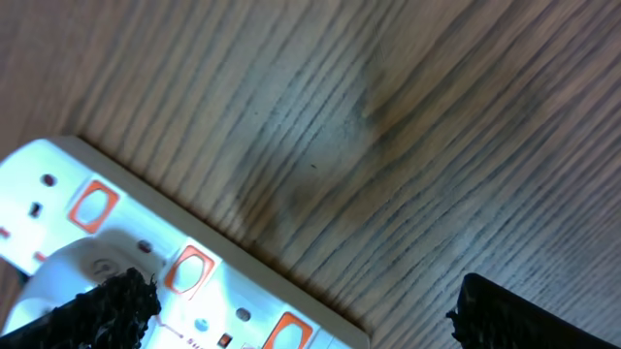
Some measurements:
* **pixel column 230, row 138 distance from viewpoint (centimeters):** 15.1
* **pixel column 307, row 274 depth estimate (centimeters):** 15.9
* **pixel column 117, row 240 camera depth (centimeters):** 14.2
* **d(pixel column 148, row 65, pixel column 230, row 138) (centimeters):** 5.3
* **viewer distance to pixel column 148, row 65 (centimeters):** 15.1
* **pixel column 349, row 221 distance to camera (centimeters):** 15.0
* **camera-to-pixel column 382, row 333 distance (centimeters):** 15.9
